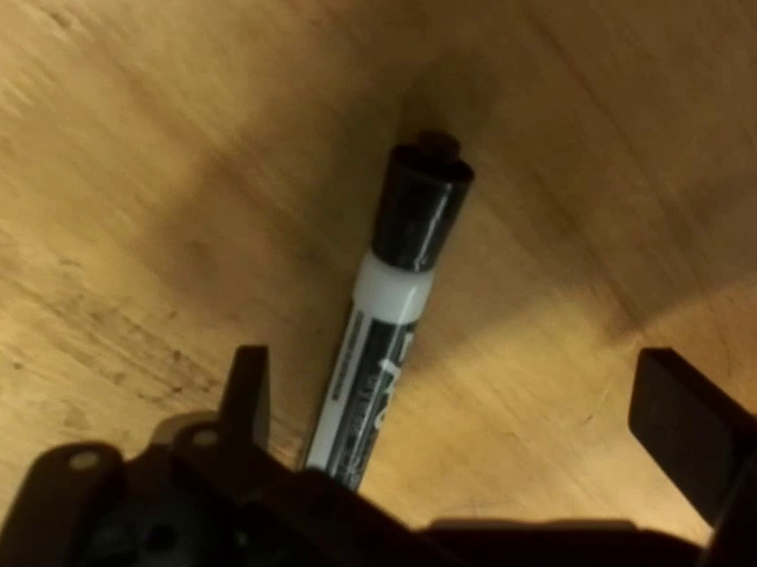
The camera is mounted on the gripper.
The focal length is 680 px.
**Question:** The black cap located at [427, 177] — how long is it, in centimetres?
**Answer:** about 3.0 centimetres

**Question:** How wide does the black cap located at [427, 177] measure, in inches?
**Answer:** about 0.7 inches

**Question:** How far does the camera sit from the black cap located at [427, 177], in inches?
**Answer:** about 5.3 inches

